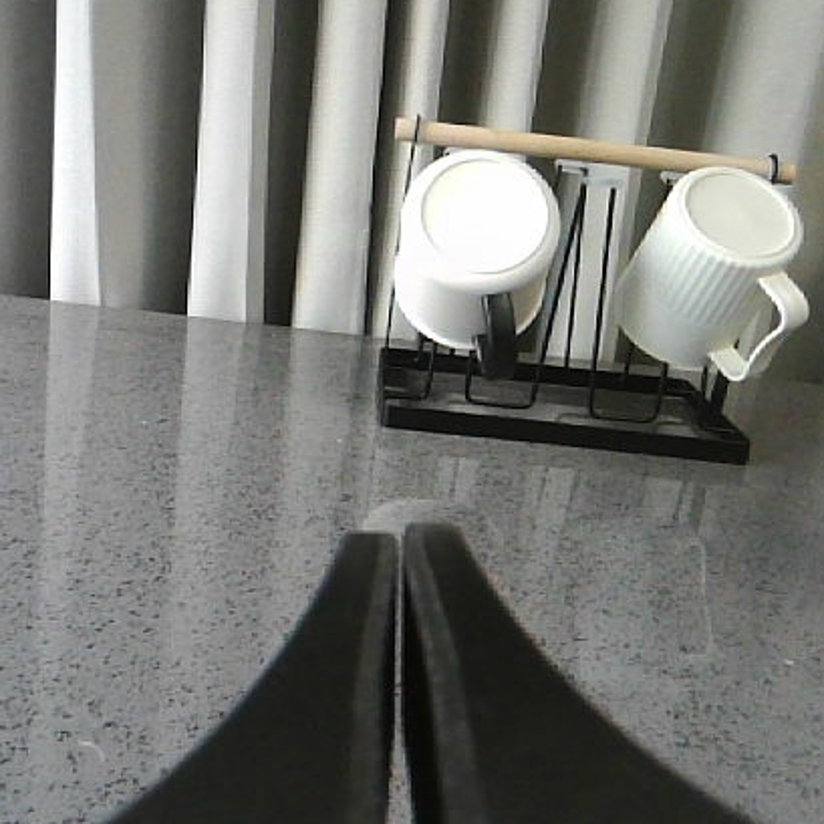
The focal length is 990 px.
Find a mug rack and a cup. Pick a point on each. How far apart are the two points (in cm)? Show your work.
Mug rack: at (643, 409), depth ≈ 66.6 cm
Cup: at (724, 238), depth ≈ 53.9 cm
Difference in the image plane ≈ 10.3 cm
Depth difference = 66.6 - 53.9 = 12.7 cm
Distance = √(difference in the image plane² + depth difference²) = √(10.3² + 12.7²) = 16.4 cm
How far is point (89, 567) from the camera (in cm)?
39.4
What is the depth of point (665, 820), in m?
0.063
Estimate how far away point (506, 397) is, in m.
0.657
